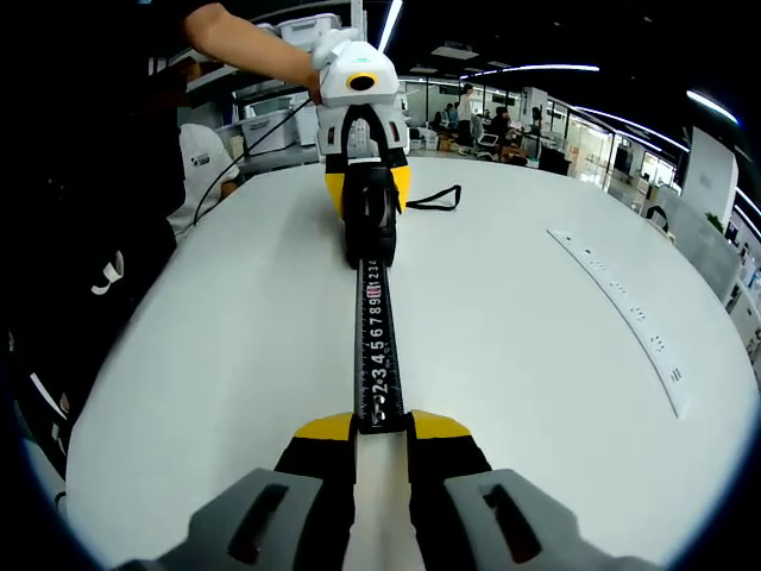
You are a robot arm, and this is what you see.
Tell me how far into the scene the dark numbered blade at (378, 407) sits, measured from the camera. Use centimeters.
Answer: 11.8 cm
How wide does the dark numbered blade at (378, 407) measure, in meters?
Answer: 0.022 m
